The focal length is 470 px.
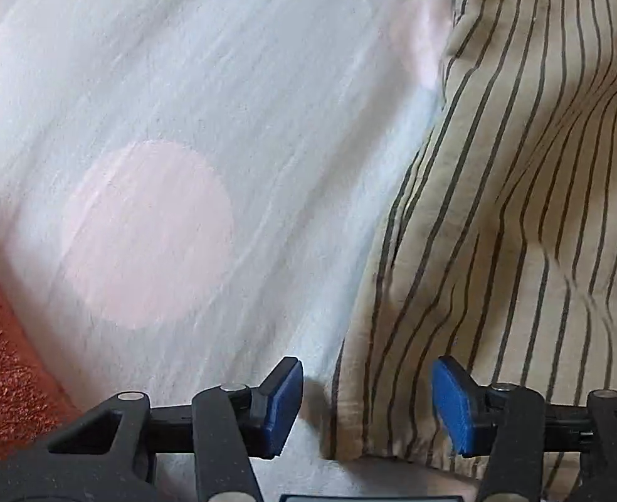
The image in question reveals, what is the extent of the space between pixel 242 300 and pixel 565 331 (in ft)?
0.453

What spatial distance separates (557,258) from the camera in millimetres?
201

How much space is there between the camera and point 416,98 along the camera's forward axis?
8.35 inches

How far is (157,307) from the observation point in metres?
0.171

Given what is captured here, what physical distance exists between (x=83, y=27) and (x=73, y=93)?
0.136ft

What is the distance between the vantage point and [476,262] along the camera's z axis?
18.6 centimetres

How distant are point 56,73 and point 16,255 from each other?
0.088 m

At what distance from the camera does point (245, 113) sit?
0.197 meters

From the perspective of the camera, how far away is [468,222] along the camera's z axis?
0.600 ft

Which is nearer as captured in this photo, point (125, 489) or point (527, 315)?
point (125, 489)

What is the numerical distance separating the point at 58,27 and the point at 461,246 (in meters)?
0.223

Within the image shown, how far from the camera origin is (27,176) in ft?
0.576

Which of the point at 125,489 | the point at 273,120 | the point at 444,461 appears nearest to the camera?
the point at 125,489

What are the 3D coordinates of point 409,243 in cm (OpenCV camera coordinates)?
(3.9, -0.3, 17.6)

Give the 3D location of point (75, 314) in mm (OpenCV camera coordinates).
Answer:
(-91, 24, 165)

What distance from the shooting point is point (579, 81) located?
23.2 centimetres

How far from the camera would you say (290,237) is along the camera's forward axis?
0.607 feet

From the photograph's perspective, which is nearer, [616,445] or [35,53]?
[616,445]

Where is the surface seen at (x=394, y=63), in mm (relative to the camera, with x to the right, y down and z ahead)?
(40, -93, 215)

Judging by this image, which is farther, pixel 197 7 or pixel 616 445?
pixel 197 7

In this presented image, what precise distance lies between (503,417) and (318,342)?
9.6cm

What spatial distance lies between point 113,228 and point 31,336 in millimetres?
55

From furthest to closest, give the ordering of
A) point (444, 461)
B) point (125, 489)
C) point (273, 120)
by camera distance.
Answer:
point (273, 120)
point (444, 461)
point (125, 489)
